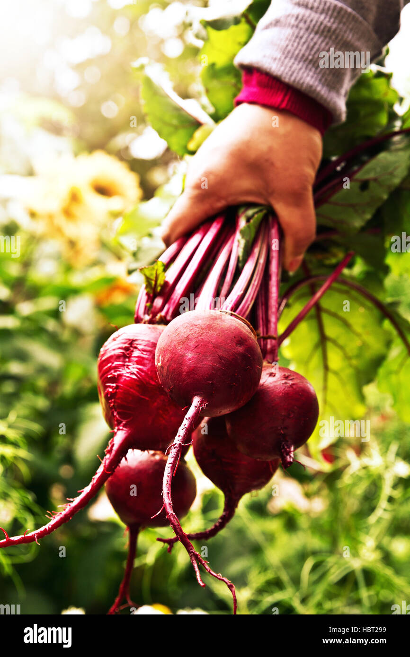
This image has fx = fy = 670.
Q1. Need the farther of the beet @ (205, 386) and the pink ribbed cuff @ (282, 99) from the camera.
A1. the pink ribbed cuff

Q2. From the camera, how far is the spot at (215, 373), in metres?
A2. 0.381 m

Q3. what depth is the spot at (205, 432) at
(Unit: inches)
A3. 17.3 in

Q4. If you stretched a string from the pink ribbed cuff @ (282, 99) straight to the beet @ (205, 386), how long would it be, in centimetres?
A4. 20.7 cm

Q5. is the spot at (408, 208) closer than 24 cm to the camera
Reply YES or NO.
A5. NO

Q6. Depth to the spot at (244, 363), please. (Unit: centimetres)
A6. 38.7 cm

